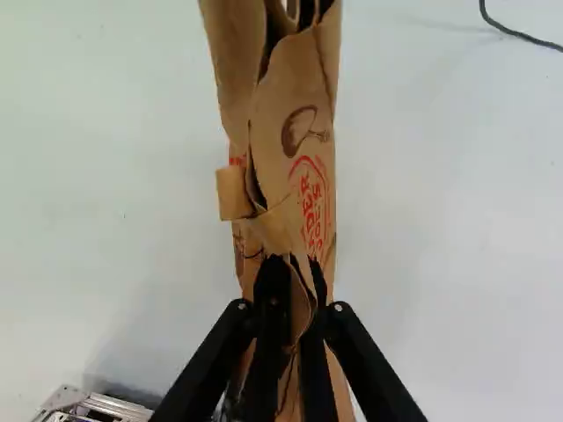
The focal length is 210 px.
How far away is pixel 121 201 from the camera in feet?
1.466

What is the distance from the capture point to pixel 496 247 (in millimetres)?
557

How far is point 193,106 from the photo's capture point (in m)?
0.435

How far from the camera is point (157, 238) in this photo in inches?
18.33

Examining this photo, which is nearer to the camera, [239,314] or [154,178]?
[239,314]

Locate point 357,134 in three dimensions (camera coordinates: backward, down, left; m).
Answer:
(-0.480, -0.195, -0.158)

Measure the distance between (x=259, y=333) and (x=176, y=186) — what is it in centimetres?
43.2

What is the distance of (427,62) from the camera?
473 mm

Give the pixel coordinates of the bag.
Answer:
(303, 84)

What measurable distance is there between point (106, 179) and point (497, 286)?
3.336 feet

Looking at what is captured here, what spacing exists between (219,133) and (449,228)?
0.604 meters

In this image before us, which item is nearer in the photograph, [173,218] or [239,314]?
[239,314]

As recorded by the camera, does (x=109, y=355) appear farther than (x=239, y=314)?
Yes

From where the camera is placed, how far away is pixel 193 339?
19.93 inches

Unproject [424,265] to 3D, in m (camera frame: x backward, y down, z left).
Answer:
(-0.542, 0.120, -0.354)

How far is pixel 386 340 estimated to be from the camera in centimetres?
56.3

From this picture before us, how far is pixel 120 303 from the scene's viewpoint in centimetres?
47.6

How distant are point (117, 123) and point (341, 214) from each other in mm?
516
